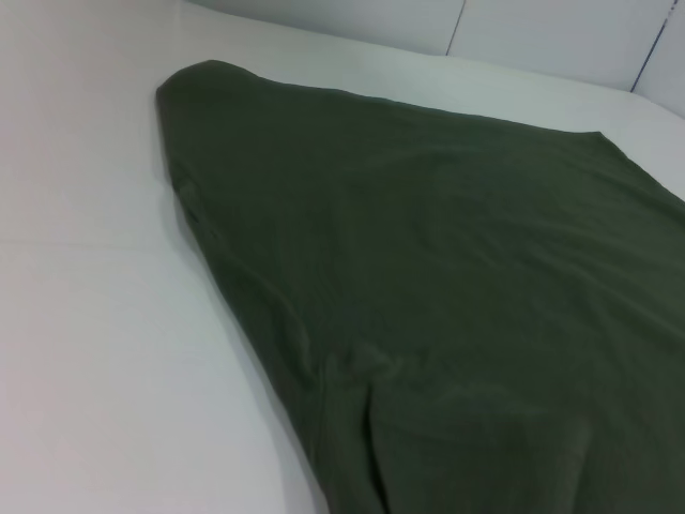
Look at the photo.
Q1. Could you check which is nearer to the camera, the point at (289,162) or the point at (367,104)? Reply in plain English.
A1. Of the point at (289,162) and the point at (367,104), the shallower in depth is the point at (289,162).

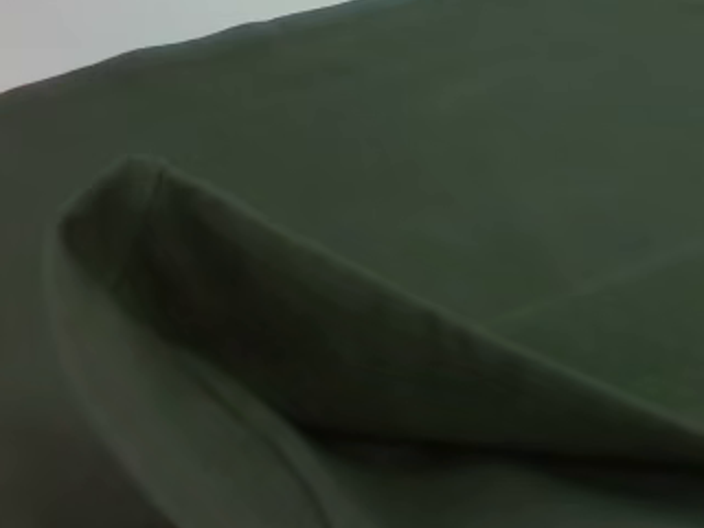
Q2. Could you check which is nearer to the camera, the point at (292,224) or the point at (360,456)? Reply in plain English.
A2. Of the point at (292,224) and the point at (360,456), the shallower in depth is the point at (360,456).

